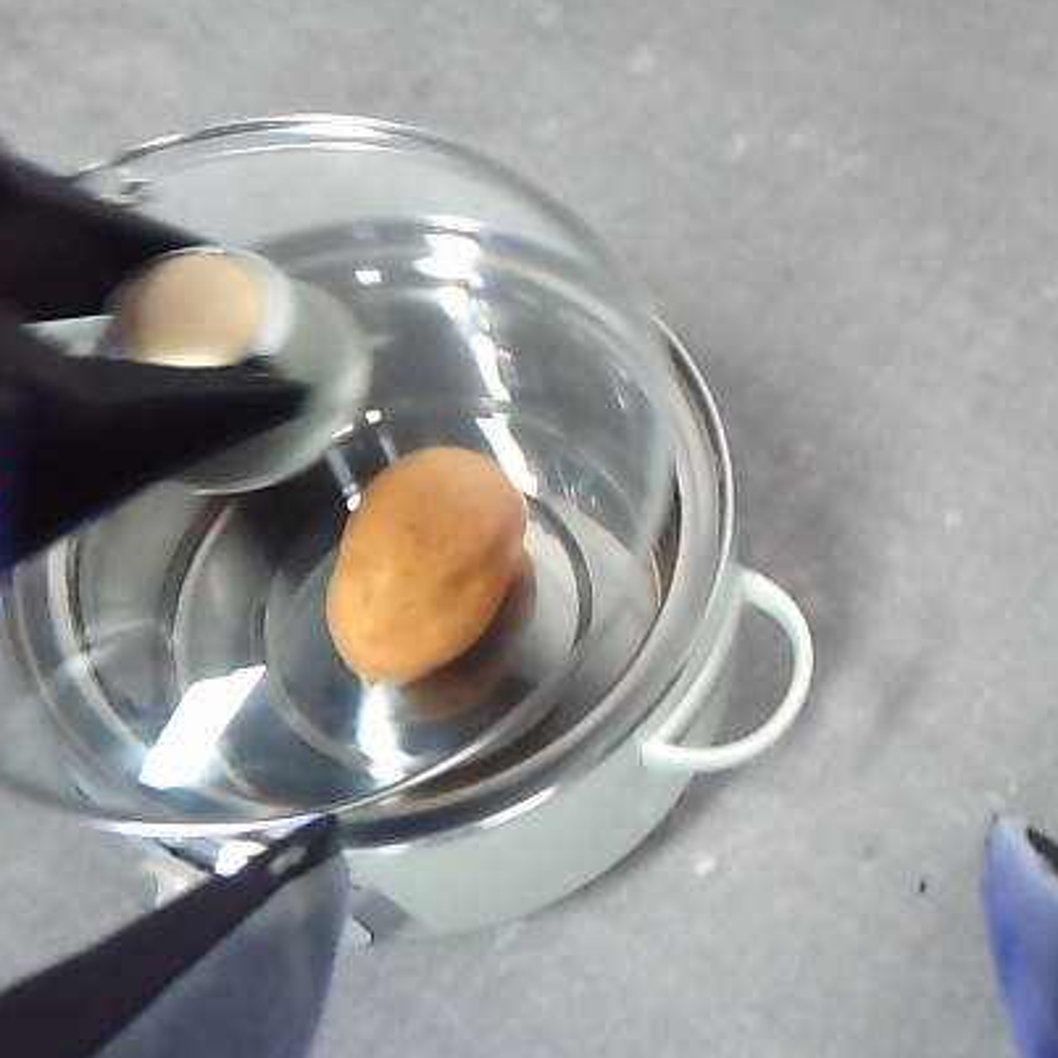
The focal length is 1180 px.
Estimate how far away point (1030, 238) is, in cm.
60.0
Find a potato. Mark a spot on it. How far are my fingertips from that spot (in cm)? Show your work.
Where the fingertips would meet: pixel (667, 843), depth: about 13.4 cm
Potato: pixel (432, 532), depth: about 41.4 cm
Ahead = object depth - fingertip depth = 41.4 - 13.4 = 28.0 cm
Right of the fingertips: about -8.2 cm
Down from the fingertips: about -5.5 cm
Total distance = sqrt(ahead^2 + right^2 + down^2) = sqrt(28.0^2 + (-8.2)^2 + (-5.5)^2) = 29.7 cm
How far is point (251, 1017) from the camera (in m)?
0.103
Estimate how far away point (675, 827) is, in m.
0.482
